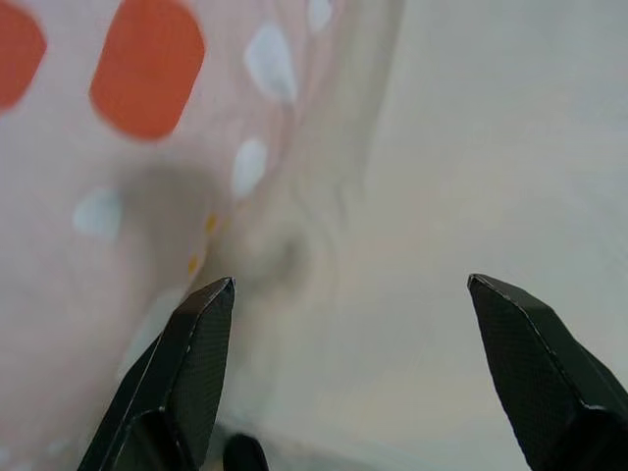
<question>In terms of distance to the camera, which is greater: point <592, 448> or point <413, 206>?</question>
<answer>point <413, 206></answer>
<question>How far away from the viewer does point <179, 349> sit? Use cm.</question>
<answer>7</answer>
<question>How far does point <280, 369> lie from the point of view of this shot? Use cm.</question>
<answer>23</answer>
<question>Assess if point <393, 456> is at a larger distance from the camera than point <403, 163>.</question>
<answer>No.</answer>
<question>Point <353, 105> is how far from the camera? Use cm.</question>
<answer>28</answer>
